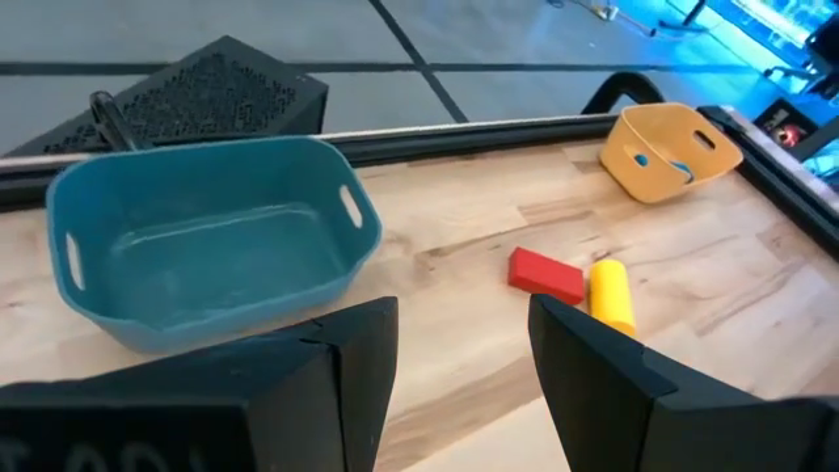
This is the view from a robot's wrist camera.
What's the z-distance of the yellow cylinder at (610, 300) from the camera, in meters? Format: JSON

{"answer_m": 0.328}

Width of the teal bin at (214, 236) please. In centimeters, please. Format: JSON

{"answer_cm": 11.2}

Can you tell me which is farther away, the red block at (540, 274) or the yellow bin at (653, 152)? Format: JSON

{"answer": "yellow bin"}

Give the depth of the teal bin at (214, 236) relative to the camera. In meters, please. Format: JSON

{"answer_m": 0.281}

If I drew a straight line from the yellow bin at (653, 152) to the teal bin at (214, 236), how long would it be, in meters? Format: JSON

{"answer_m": 0.412}

